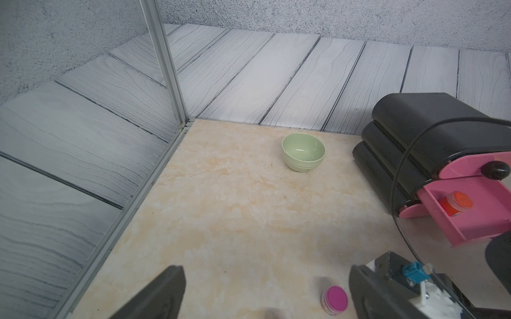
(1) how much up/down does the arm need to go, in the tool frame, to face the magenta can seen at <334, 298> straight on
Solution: 19.2 cm down
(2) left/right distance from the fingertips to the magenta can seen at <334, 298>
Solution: 10.9 cm to the right
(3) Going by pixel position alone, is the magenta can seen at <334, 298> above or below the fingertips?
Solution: below
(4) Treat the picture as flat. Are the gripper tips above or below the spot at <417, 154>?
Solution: below
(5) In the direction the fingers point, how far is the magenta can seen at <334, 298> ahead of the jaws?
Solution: around 9.1 cm
